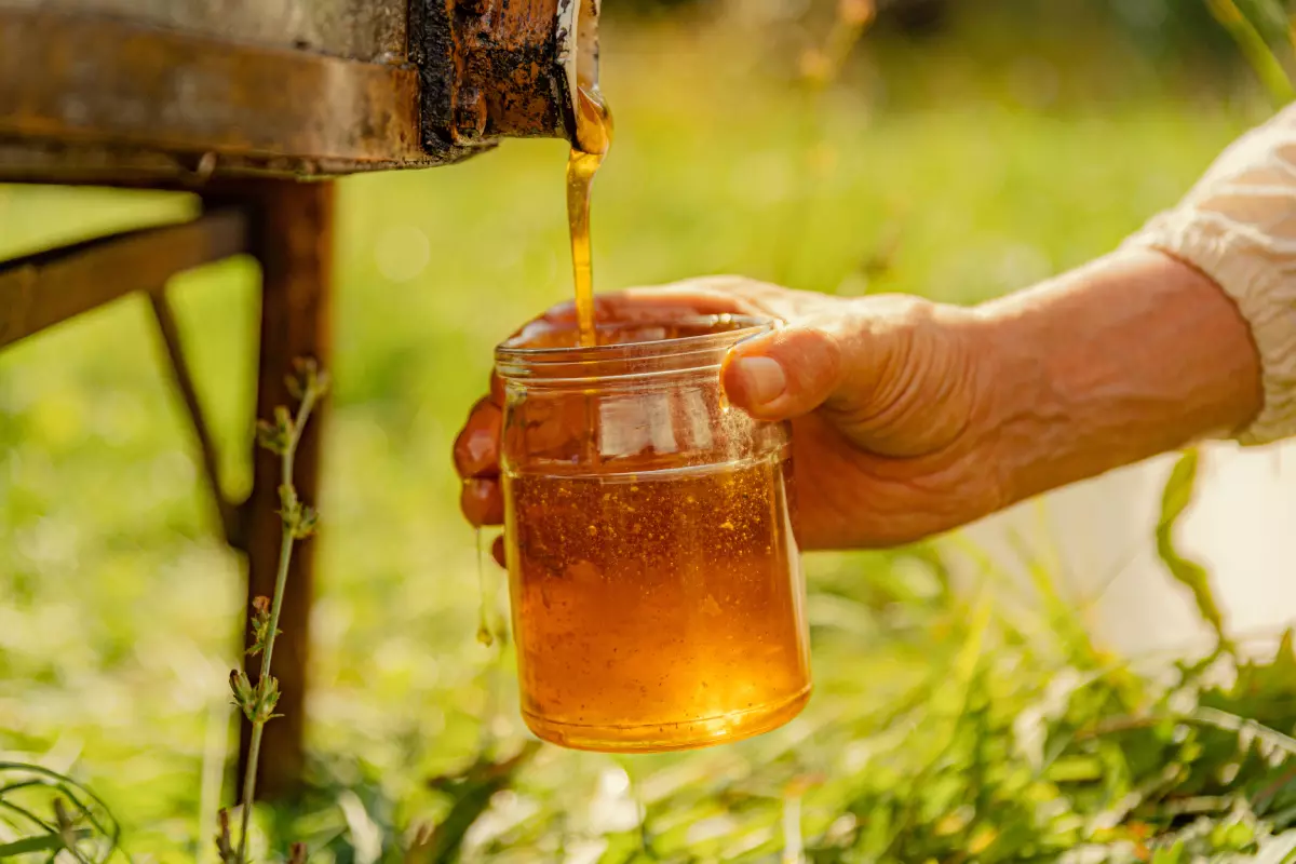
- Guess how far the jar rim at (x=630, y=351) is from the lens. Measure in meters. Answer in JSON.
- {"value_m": 0.547}
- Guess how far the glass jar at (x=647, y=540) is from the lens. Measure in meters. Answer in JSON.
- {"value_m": 0.551}
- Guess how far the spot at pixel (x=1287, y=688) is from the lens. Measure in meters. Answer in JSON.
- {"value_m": 0.686}
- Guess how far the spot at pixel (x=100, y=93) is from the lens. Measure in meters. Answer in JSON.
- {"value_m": 0.420}
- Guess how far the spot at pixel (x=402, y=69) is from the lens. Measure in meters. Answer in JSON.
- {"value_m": 0.514}
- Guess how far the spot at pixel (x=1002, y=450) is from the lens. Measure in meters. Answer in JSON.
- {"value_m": 0.687}
